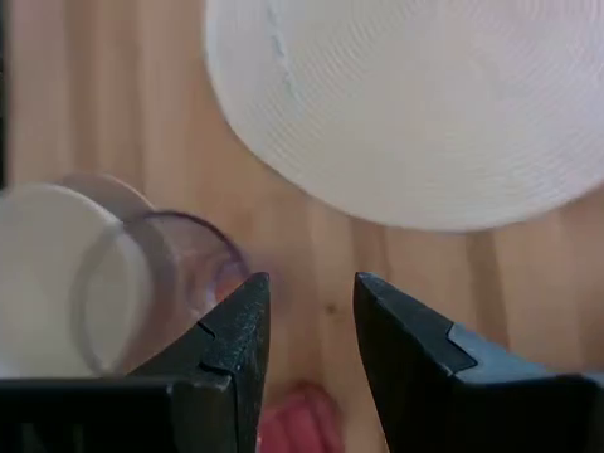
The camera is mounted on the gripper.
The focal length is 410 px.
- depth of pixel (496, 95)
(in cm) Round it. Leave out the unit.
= 31
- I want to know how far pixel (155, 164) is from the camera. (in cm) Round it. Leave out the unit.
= 35
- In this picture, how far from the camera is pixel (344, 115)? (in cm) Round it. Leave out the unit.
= 32
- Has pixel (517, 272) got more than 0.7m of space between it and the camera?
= No.
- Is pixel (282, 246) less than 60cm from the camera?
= Yes.
